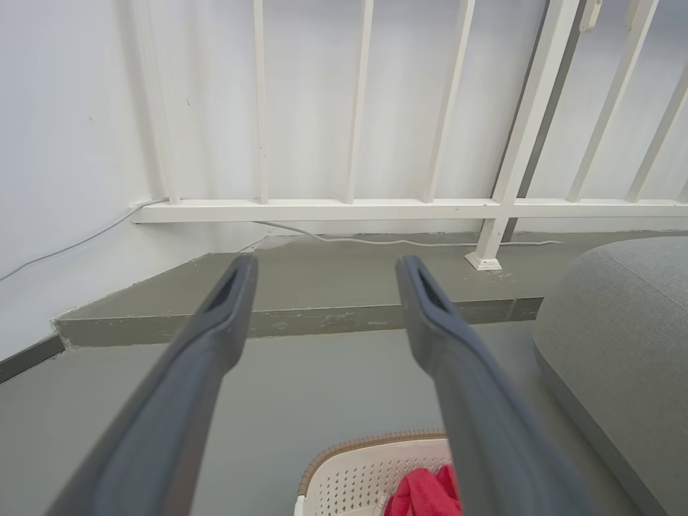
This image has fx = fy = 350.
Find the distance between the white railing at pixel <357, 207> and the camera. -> Roughly 31.9 inches
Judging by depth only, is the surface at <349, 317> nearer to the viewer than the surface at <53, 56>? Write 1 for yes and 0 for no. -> 0
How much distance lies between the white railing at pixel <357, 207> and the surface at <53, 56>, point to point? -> Roughly 24.4 inches
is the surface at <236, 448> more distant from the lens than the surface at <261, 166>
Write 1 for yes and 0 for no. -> 0
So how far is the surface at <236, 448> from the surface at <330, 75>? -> Roughly 34.0 inches
